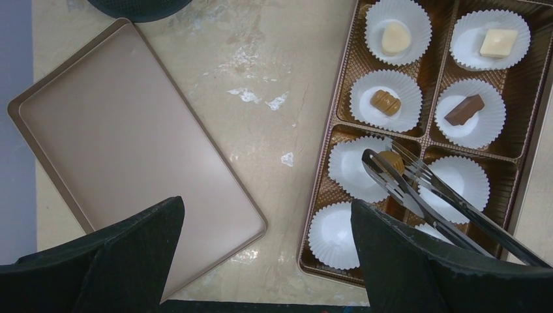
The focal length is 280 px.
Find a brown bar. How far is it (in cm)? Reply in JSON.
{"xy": [464, 109], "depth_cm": 30.4}
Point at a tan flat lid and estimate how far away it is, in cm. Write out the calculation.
Position in the image: (124, 137)
Edge pixels: (65, 60), (207, 272)
Apparent size = sqrt((207 - 65)^2 + (272 - 60)^2) = 255 px
Physical size: about 32.7 cm
Depth = focal length * physical size / apparent size = 280 * 32.7 / 255 = 35.9 cm
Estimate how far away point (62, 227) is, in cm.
37.1
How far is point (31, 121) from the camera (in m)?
0.371
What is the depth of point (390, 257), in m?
0.096
